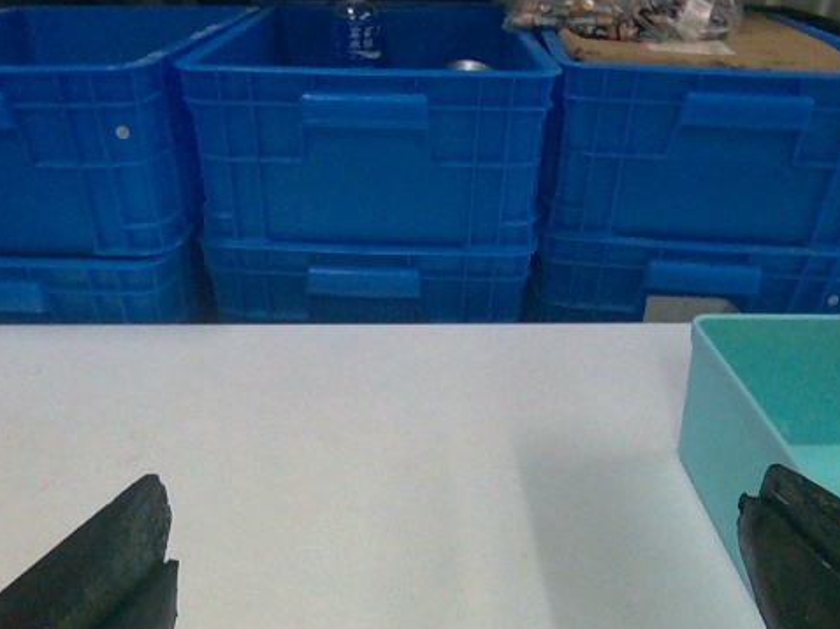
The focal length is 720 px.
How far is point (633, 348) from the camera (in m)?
0.590
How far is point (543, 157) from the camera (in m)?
0.661
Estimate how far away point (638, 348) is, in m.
0.590
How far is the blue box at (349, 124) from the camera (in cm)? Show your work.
Physical size ≈ 28.6 cm
Edges: (196, 121), (542, 128)
Size in pixels = √((542 − 196)² + (128 − 121)²) = 346 px
Depth = focal length × physical size ÷ size in pixels = 720 × 28.6 ÷ 346 = 59.5 cm
